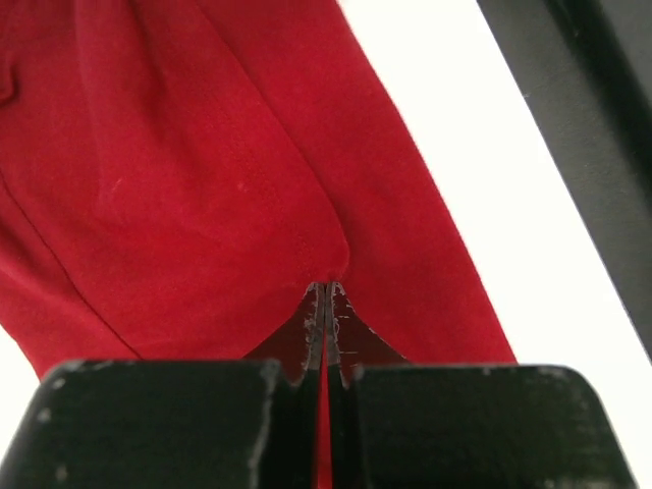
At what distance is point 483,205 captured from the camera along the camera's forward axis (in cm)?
15.0

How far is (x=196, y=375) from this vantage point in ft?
0.111

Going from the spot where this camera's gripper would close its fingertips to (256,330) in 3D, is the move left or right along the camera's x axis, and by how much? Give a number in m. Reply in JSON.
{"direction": "left", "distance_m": 0.030}

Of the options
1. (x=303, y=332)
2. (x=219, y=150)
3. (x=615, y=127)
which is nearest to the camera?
(x=303, y=332)

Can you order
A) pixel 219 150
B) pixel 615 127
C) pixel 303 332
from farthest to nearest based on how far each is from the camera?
pixel 219 150, pixel 615 127, pixel 303 332

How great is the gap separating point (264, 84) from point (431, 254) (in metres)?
0.096

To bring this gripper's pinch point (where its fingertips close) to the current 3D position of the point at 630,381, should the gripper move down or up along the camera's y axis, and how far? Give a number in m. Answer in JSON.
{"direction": "down", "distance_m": 0.032}

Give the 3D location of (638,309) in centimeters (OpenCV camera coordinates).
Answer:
(11.2, 2.2, 14.2)

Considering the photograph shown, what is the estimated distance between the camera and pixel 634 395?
0.478 ft

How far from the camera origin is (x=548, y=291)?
0.148 meters

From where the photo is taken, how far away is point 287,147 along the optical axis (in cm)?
16.2

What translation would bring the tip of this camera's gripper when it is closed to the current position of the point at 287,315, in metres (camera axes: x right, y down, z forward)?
(-0.016, 0.011, 0.020)

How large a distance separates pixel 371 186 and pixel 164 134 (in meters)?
0.091

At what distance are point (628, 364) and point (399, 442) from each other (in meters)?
0.158

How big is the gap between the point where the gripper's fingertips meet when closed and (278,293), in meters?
0.027

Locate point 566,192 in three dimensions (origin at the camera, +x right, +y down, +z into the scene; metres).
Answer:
(0.086, -0.020, 0.142)

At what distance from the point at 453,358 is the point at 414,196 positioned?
6.6 centimetres

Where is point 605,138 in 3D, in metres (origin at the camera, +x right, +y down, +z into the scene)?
(0.097, -0.038, 0.137)

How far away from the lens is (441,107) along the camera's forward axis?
0.149 m

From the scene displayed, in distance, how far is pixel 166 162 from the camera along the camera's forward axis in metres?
0.168

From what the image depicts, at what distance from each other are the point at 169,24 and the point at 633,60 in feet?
0.574

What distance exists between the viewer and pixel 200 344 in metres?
0.180

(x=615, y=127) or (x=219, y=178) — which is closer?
(x=615, y=127)

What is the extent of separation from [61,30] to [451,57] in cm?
17.3

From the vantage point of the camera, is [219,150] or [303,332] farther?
[219,150]

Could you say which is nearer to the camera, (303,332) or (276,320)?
(303,332)

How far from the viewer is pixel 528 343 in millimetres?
153
